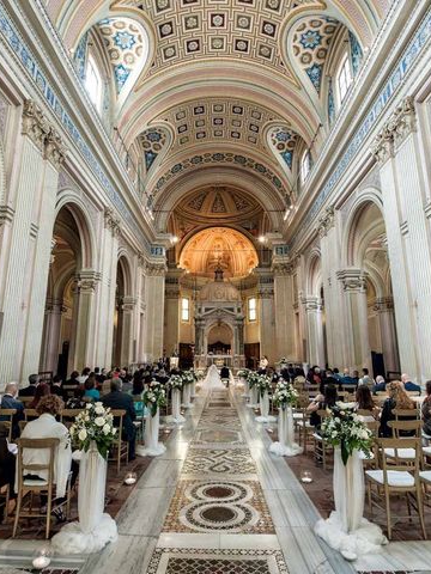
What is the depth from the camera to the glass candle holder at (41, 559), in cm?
280.1
